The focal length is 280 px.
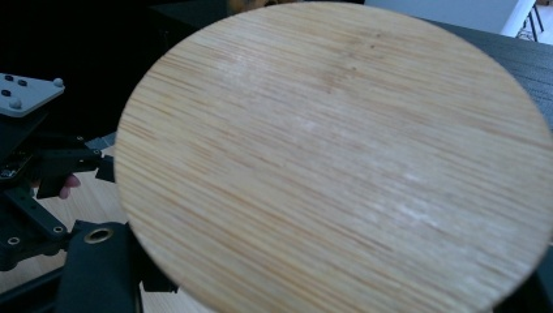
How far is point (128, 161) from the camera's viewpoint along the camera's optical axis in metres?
0.072

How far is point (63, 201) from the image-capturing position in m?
0.342

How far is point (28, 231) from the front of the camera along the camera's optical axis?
0.186 meters

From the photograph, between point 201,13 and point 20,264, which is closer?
point 201,13

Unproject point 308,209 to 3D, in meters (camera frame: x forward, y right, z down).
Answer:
(0.061, 0.007, 0.011)

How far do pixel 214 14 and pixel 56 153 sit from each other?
183 millimetres

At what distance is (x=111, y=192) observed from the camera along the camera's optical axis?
0.356 meters

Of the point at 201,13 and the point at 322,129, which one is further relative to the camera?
the point at 201,13

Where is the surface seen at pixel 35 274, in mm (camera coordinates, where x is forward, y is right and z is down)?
(272, -232, 113)

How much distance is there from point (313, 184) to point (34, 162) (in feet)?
0.864

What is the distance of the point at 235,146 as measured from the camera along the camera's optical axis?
7.1 centimetres

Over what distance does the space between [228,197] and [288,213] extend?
0.55 inches

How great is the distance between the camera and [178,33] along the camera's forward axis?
0.778 feet

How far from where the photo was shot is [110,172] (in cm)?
27.4

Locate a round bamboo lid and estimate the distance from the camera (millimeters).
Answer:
(333, 157), 66 millimeters

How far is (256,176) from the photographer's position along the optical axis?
0.066 meters

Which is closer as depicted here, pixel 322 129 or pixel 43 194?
pixel 322 129

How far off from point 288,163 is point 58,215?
37.0 centimetres
